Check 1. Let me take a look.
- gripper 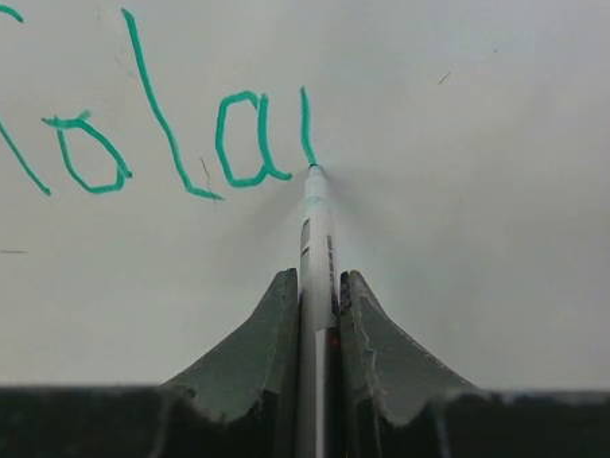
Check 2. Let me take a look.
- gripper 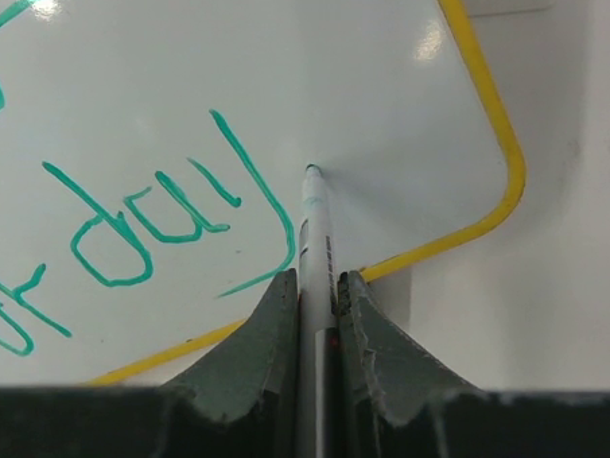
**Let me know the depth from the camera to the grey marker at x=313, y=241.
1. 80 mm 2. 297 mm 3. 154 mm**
3. 154 mm

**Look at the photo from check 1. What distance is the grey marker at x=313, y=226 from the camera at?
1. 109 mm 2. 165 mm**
2. 165 mm

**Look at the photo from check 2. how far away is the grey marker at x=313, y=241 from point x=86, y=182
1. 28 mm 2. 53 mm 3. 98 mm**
3. 98 mm

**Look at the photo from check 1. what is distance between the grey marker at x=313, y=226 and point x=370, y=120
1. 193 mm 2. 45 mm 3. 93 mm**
2. 45 mm

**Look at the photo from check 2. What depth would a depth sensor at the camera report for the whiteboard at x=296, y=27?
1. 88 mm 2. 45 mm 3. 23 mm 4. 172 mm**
4. 172 mm

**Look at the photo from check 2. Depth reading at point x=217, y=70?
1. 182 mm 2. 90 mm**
1. 182 mm

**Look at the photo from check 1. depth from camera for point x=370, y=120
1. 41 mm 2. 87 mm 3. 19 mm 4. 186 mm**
4. 186 mm

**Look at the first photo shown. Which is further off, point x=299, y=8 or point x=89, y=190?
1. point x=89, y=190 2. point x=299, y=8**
1. point x=89, y=190

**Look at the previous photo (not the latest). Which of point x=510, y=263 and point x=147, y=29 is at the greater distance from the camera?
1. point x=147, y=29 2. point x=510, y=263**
2. point x=510, y=263

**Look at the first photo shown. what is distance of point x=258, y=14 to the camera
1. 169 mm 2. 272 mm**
1. 169 mm

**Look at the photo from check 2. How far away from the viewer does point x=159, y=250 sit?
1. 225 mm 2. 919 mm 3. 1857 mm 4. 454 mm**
1. 225 mm

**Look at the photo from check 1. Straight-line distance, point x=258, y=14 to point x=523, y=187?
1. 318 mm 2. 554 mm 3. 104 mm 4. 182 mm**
3. 104 mm

